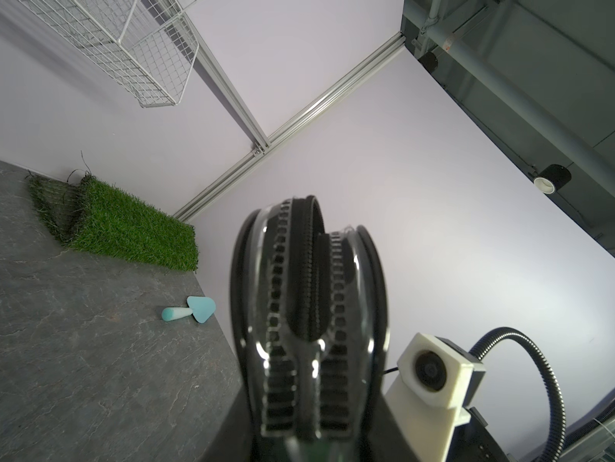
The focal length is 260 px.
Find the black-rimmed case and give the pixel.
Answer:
(308, 312)

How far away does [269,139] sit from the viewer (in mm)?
842

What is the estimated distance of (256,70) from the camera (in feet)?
2.055

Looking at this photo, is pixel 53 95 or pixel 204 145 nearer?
pixel 53 95

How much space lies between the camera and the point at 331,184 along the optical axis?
0.799 m

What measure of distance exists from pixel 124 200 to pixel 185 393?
41.6 cm

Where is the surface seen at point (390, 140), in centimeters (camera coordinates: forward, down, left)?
(79.4, -25.9, -25.3)

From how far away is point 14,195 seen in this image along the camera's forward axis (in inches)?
16.48

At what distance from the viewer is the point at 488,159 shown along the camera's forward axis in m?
0.727

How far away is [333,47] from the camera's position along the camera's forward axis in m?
0.719

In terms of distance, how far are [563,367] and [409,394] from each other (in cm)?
72.3

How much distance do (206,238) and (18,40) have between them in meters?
0.555

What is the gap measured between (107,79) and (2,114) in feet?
0.525

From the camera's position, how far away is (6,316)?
1.043 ft

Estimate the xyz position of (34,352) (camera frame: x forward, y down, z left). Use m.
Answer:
(0.321, 0.143, 0.347)

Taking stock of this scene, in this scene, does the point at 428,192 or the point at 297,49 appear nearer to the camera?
the point at 297,49

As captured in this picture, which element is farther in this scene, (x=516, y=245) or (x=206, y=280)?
(x=206, y=280)

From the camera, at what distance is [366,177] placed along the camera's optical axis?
783 mm
